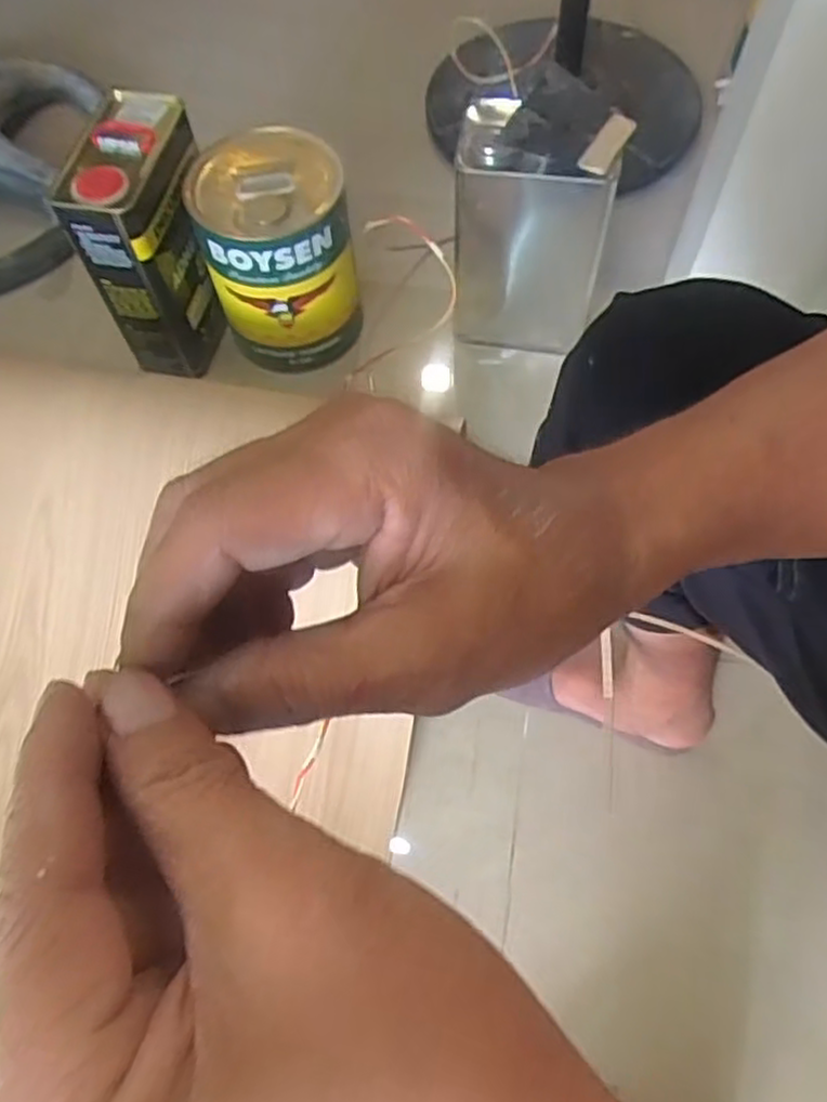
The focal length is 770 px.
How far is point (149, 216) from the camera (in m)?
0.82
